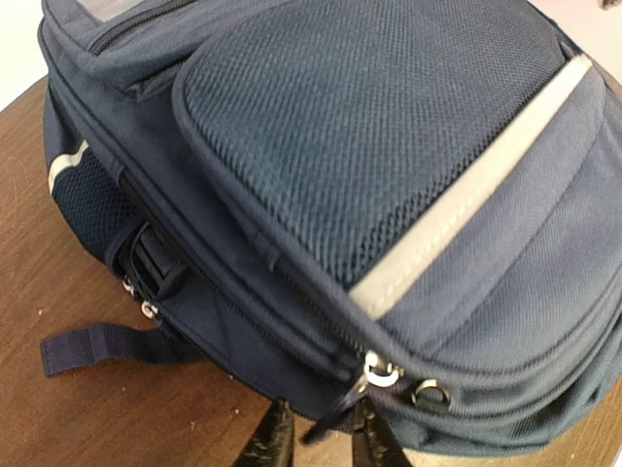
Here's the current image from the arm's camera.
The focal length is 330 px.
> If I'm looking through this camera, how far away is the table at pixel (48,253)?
190 mm
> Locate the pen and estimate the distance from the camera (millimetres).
pen not visible
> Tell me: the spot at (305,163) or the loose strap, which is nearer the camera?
the spot at (305,163)
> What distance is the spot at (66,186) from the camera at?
143 mm
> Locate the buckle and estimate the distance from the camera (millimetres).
(155,258), 133 mm
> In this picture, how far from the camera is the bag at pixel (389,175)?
84 mm
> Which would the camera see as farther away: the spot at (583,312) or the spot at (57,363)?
the spot at (57,363)
